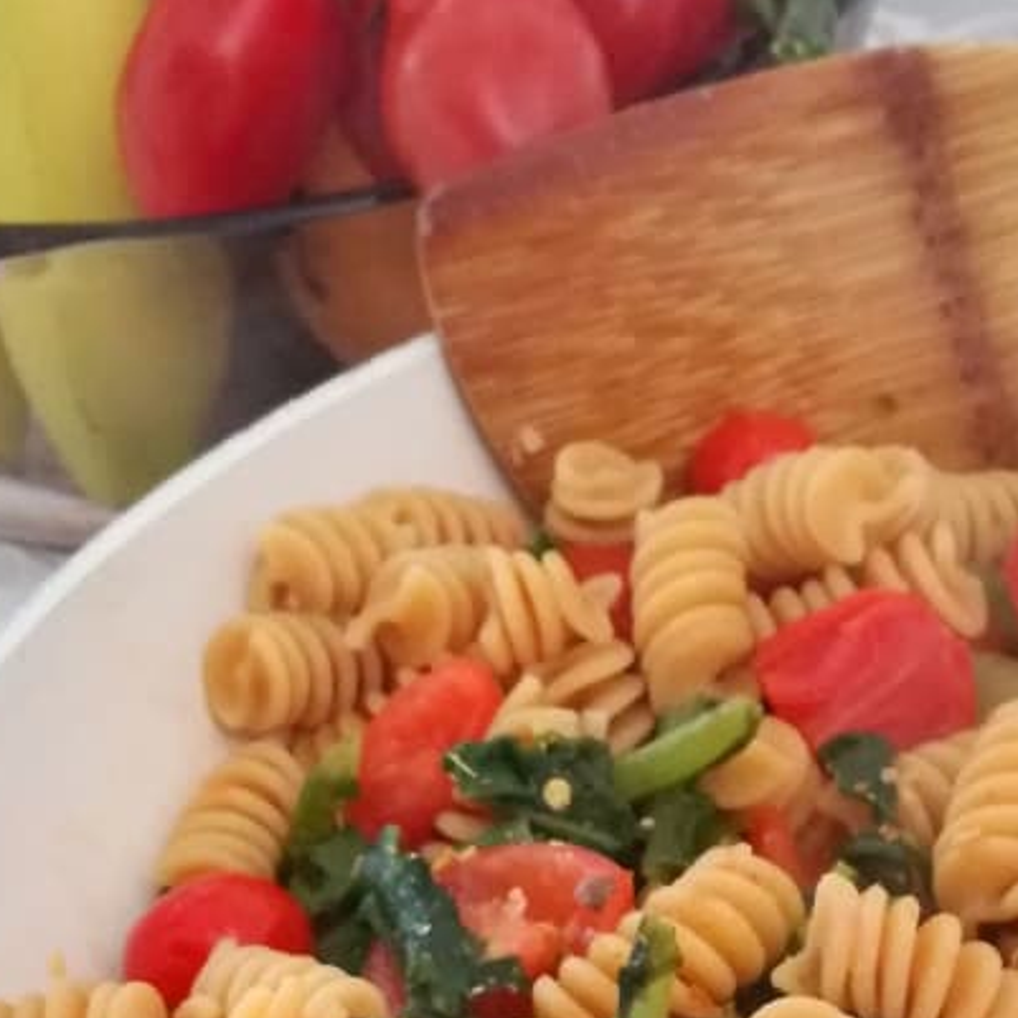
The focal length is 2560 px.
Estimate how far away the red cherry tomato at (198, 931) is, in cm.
30.6
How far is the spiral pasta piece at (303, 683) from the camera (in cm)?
33.3
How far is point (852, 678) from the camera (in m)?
0.337
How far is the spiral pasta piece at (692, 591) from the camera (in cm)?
34.2
